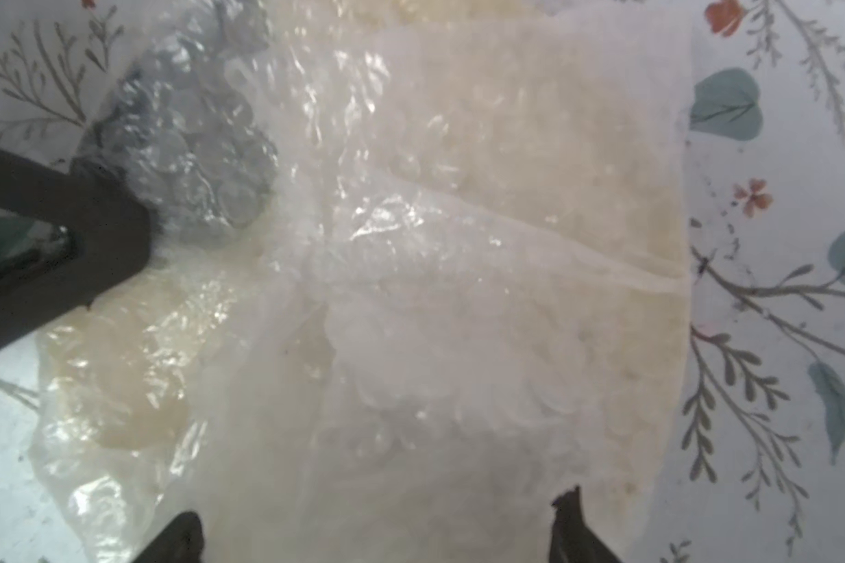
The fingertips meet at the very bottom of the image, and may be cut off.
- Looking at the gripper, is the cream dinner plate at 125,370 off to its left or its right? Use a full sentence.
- With the gripper as reference, the cream dinner plate at 125,370 sits to the left.
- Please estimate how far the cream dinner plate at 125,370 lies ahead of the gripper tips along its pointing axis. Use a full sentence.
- In the gripper's forward direction, the gap from the tips to the cream dinner plate at 125,370 measures 0.036 meters.
